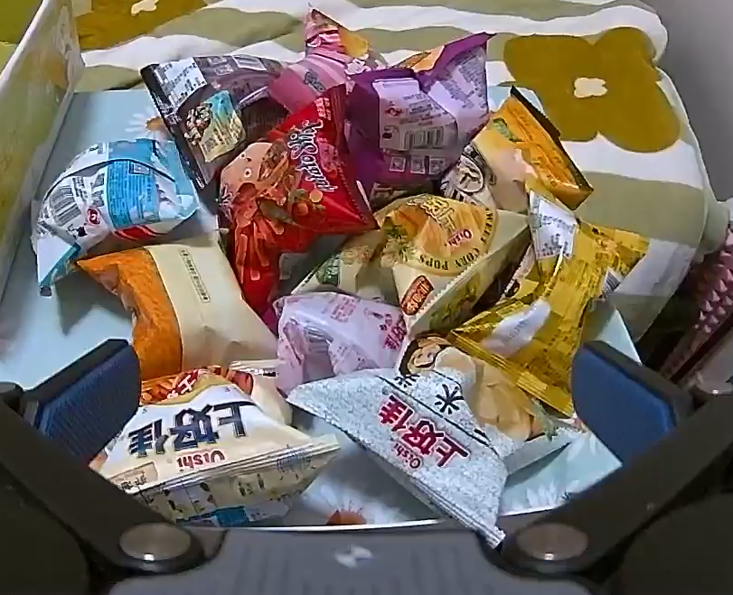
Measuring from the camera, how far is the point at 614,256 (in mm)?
359

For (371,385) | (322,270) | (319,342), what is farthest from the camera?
(322,270)

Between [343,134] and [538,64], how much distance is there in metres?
0.578

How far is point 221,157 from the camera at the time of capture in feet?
1.467

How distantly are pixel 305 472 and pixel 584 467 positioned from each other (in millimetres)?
155

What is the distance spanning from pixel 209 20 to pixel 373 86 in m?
0.600

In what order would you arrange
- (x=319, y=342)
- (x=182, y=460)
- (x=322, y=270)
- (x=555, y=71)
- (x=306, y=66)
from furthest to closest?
(x=555, y=71) → (x=306, y=66) → (x=322, y=270) → (x=319, y=342) → (x=182, y=460)

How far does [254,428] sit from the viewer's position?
288 mm

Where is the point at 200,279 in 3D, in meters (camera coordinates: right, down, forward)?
(-0.093, -0.009, 0.372)

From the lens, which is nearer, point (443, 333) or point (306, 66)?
point (443, 333)

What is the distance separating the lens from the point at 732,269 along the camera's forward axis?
0.889 m

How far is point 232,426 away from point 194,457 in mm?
22

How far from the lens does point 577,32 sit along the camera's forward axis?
911mm

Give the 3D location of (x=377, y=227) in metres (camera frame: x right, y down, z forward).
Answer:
(0.006, -0.039, 0.373)

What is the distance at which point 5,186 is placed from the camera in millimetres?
397

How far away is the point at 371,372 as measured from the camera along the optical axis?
0.326 metres

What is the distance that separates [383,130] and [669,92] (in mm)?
631

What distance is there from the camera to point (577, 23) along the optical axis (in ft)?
3.043

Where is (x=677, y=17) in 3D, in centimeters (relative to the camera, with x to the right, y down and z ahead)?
(58.7, -50.1, 108.0)

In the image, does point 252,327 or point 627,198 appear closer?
point 252,327

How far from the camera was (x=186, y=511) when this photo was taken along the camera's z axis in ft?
0.943

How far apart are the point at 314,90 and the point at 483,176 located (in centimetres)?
13.3

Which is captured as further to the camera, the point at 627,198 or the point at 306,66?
the point at 627,198
